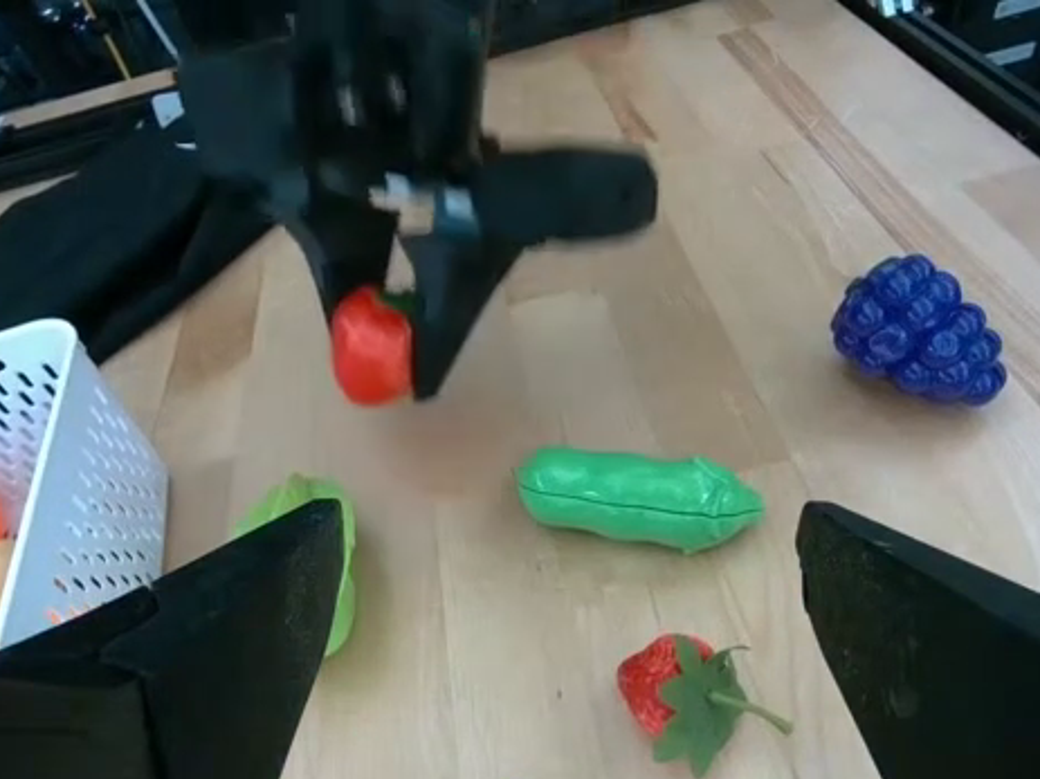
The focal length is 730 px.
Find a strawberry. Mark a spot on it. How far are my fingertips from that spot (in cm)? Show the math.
Where the fingertips would meet: at (575, 538), depth ≈ 11.0 cm
Strawberry: at (650, 683), depth ≈ 21.1 cm
Ahead = object depth - fingertip depth = 21.1 - 11.0 = 10.1 cm
Right of the fingertips ≈ 3.1 cm
Down from the fingertips ≈ 6.0 cm
Straight-line distance = √(ahead² + right² + down²) = √(10.1² + 3.1² + 6.0²) = 12.1 cm
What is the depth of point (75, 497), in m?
0.25
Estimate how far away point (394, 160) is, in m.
0.24
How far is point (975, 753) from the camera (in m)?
0.07
